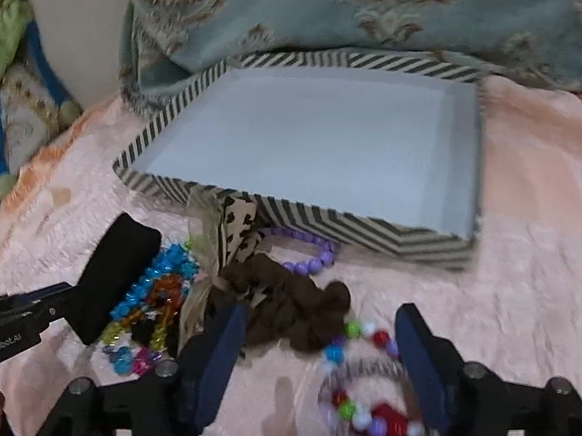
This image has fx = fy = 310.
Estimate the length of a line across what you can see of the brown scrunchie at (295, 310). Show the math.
Real size ≈ 4.4 cm
Edges: (265, 343), (290, 272)
Apparent size = √((290 − 265)² + (343 − 272)²) = 75 px
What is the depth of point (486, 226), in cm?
19.7
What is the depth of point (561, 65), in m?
0.269
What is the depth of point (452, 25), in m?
0.281
